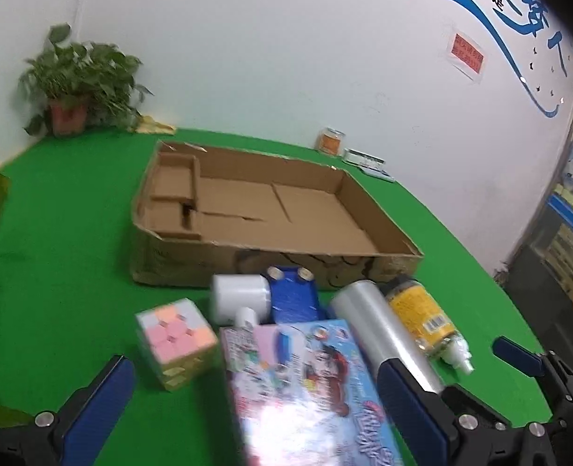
(1) Find the distance between the blue toy at x=293, y=295 and the camera. I need it in centimetres. Roughly is fine. Say it as you would aloud.
Solution: thirty-one centimetres
(2) If I'm looking through this camera, how far away is pixel x=67, y=335? I need it in centimetres. Roughly is fine. Say it as you would aloud.
Solution: twenty-two centimetres
(3) Is the pastel cube at x=175, y=342 nearer to the point the photo was taken from than the silver tin at x=382, y=328? (Y/N)
Solution: Y
(4) Tell me the distance from the viewpoint to pixel x=268, y=119. I need it in centimetres. Roughly is fine. Say it as you would aloud.
Solution: one hundred two centimetres
(5) Which is the closer of the two, the yellow-labelled jar at x=419, y=311 or the open cardboard box at x=262, y=211?
Solution: the yellow-labelled jar
